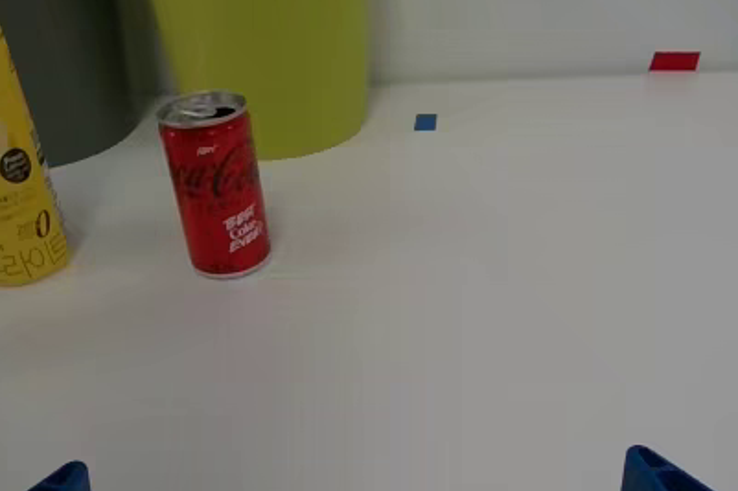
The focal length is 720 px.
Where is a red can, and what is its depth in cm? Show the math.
Location: (216, 186)
Edge pixels: (198, 95), (234, 277)
Size in pixels = √((234 − 198)² + (277 − 95)²) = 186 px
Physical size ≈ 11.2 cm
Depth = focal length × physical size / size in pixels = 720 × 11.2 / 186 = 43.4 cm
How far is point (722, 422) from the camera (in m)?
0.32
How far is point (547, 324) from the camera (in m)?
0.39
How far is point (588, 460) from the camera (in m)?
0.31
